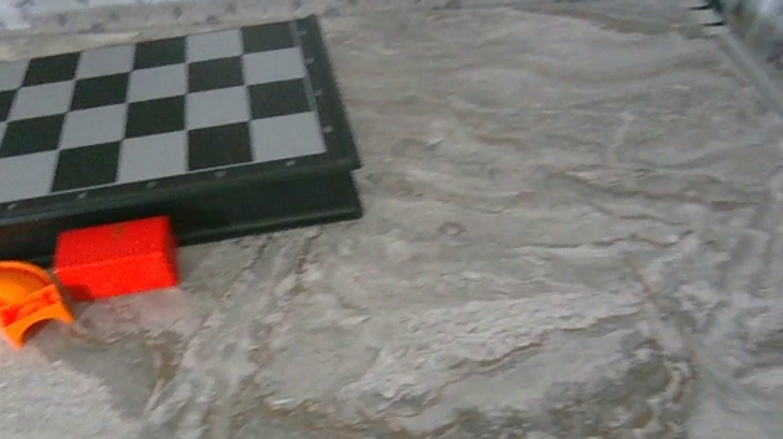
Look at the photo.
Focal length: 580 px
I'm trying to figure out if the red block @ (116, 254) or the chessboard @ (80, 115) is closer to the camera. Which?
The red block.

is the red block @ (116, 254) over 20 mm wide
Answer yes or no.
Yes.

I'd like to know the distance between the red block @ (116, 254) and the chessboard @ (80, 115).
Approximately 124 mm.

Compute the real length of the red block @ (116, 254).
Approximately 64 mm.

